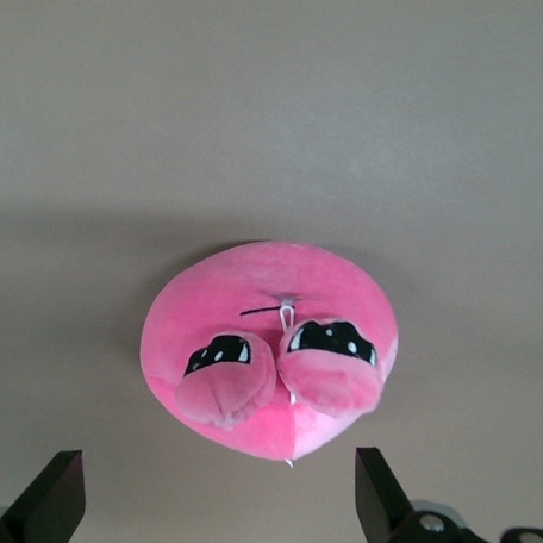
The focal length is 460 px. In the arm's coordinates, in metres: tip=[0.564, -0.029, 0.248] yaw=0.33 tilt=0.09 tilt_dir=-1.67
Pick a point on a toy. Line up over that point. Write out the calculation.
Toy: at (268, 345)
Where the gripper would land: (231, 388)
Error right in the picture: about 0.019 m
Error up in the picture: about 0.012 m
Picture right, in the arm's axes = (cos(yaw), sin(yaw)) = (cos(0.33), sin(0.33)) = (0.946, 0.324)
Picture up, in the arm's axes = (-sin(yaw), cos(yaw)) = (-0.324, 0.946)
Move = error right * picture right + error up * picture up = 0.019 * (0.946, 0.324) + 0.012 * (-0.324, 0.946) = (0.014, 0.018) m
New position = tip + move = (0.564, -0.029) + (0.014, 0.018) = (0.578, -0.011) m
Length of the move = sqrt(0.014^2 + 0.018^2) = 0.023 m
Lined up before the move (within 0.02 m)? 0.023 >= 0.02, so no
